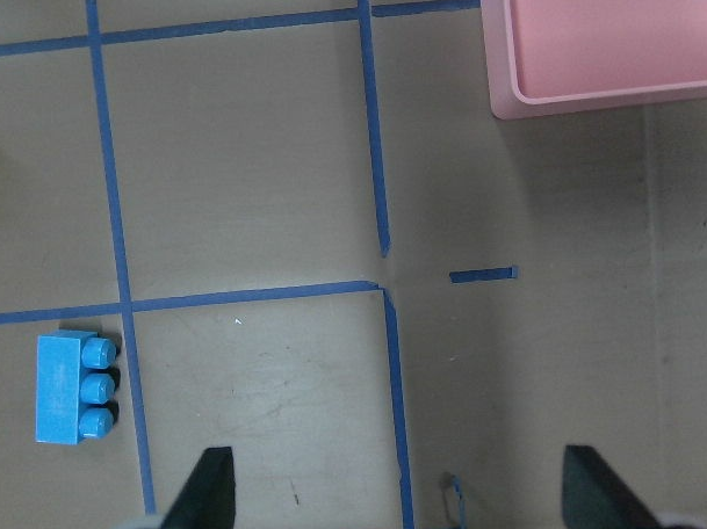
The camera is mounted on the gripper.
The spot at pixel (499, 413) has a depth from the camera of 51 centimetres.
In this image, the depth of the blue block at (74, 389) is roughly 48 centimetres.
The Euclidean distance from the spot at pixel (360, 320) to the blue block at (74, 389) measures 26 centimetres.
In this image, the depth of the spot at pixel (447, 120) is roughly 48 centimetres.
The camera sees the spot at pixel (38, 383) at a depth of 49 centimetres.
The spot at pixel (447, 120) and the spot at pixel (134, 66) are 28 centimetres apart.
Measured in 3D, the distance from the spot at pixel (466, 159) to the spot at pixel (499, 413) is 24 centimetres.
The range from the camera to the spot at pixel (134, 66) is 48 centimetres.
